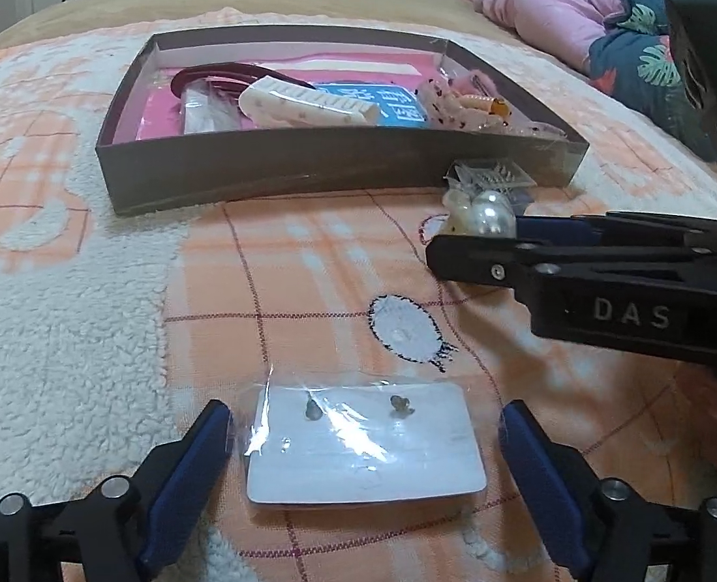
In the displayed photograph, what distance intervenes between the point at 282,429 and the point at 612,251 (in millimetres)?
106

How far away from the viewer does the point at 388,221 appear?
0.195 metres

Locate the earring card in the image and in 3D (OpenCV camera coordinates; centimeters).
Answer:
(364, 453), at (0.2, 4.4, 10.3)

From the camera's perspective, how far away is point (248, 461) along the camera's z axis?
0.324 ft

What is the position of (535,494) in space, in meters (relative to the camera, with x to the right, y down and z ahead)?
(0.043, 0.049, 0.081)

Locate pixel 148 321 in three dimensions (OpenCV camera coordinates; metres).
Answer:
(-0.076, 0.010, 0.131)

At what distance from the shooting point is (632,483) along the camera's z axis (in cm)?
11.4

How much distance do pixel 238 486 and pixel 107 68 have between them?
16.25 inches

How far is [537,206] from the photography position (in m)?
0.234

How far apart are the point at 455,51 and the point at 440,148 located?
0.245m

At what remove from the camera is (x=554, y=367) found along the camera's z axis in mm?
145

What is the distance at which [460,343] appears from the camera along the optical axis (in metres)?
0.148

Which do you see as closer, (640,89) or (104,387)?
(104,387)

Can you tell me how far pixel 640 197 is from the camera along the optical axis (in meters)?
0.273

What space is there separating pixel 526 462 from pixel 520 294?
0.061m

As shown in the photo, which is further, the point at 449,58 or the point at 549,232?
the point at 449,58

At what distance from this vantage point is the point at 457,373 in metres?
0.138

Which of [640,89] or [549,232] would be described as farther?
[640,89]
